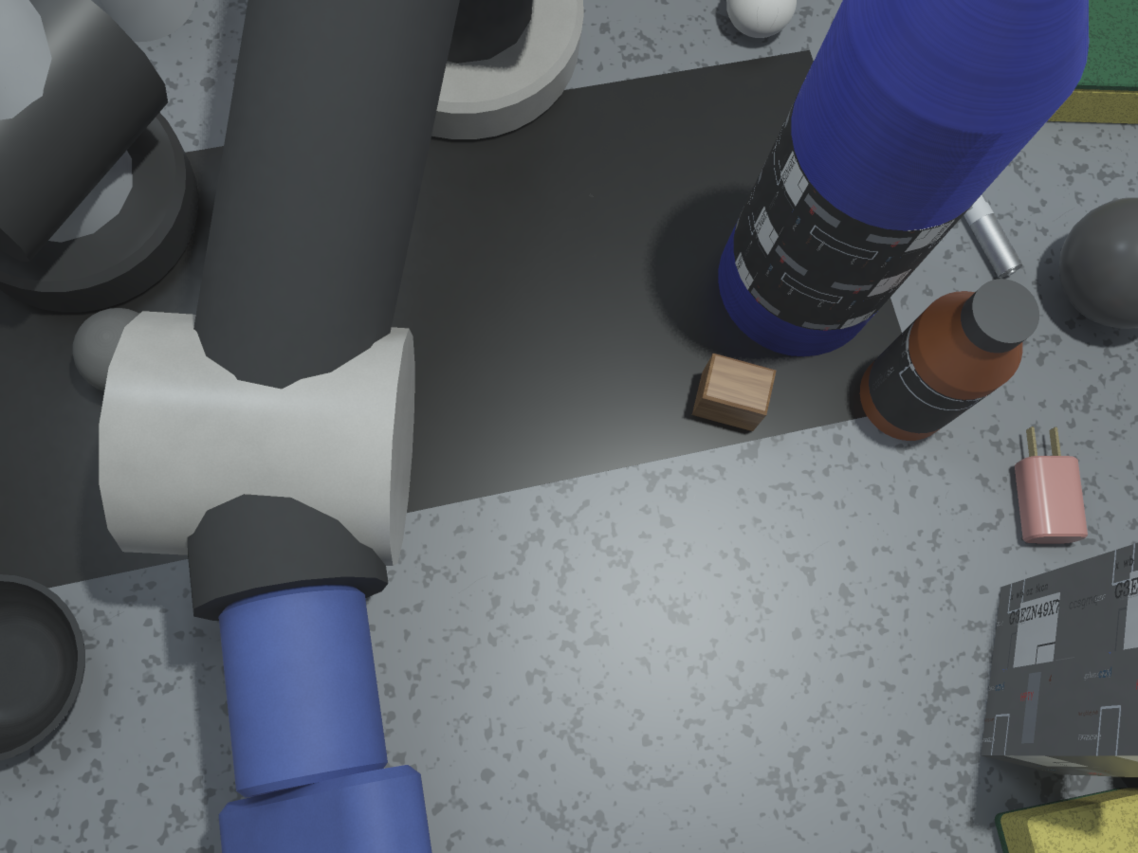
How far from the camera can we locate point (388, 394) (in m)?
0.45

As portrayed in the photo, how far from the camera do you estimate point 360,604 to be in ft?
1.53

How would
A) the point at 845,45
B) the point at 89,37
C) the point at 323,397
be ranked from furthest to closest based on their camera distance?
1. the point at 89,37
2. the point at 323,397
3. the point at 845,45

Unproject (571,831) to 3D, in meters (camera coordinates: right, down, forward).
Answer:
(0.001, 0.193, 0.542)

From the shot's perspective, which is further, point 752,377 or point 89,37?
point 752,377

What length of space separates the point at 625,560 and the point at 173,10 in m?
0.39

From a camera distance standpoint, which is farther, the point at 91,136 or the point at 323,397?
the point at 91,136

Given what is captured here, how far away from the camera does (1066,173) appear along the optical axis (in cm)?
66.1

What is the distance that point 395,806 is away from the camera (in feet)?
1.35

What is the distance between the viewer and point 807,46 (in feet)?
2.21

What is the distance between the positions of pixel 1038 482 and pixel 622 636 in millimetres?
228

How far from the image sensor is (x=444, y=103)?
0.61 m

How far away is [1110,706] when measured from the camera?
1.498ft

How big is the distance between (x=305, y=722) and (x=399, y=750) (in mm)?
126

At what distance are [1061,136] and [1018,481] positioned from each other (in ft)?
0.71

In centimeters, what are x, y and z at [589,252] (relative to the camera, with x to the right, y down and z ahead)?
(1.1, -9.5, 62.6)

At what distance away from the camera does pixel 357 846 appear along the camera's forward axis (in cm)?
40.5
